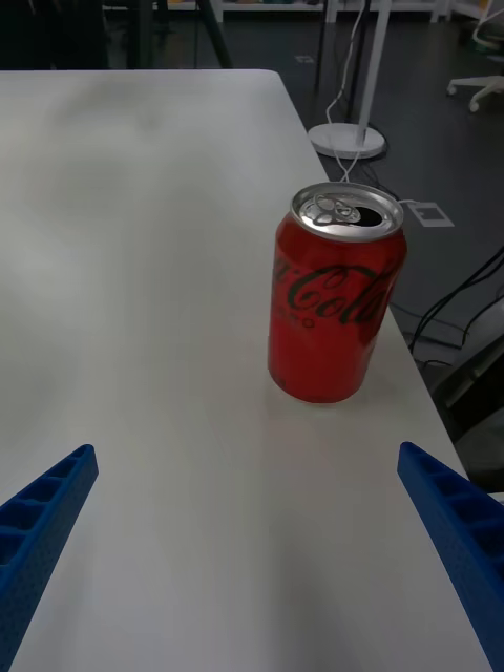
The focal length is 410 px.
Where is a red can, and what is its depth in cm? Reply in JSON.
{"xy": [336, 265], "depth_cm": 18.7}
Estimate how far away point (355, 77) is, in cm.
258.7
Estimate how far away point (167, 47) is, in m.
3.968
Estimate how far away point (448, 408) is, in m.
0.635
